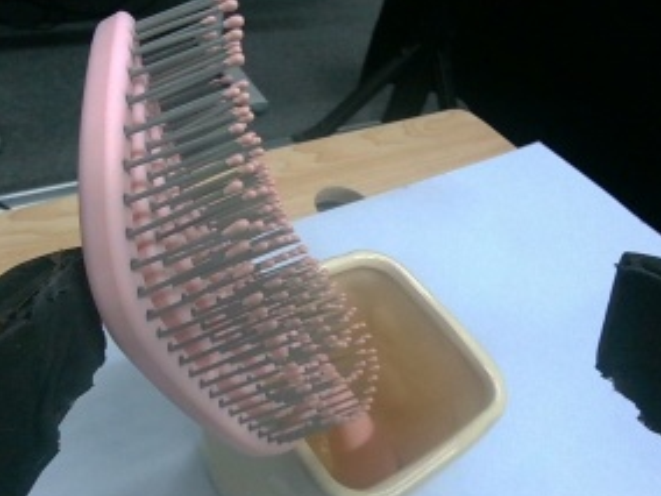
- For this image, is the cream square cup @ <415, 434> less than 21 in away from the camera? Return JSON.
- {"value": true}
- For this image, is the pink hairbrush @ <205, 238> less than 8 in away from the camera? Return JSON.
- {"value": true}
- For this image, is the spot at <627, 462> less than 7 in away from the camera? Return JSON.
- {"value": false}
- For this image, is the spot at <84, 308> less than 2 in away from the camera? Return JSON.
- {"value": false}
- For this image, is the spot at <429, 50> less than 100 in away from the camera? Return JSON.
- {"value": true}
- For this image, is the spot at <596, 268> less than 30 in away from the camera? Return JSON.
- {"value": true}
